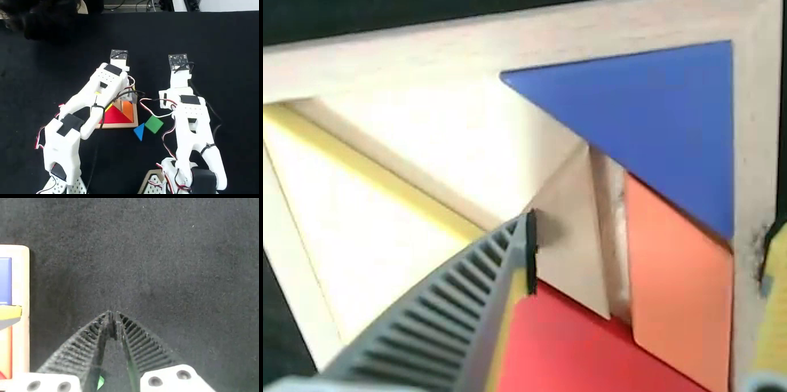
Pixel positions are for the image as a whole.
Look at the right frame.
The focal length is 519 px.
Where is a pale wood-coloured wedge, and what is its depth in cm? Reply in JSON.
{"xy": [570, 227], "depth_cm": 12.5}
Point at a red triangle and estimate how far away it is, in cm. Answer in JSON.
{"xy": [574, 369], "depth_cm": 14.0}
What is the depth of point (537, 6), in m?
0.109
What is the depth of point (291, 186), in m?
0.122
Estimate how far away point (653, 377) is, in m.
0.141
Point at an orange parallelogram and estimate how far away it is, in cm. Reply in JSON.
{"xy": [677, 284], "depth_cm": 12.9}
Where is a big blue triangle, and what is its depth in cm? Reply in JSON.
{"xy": [649, 107], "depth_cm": 11.2}
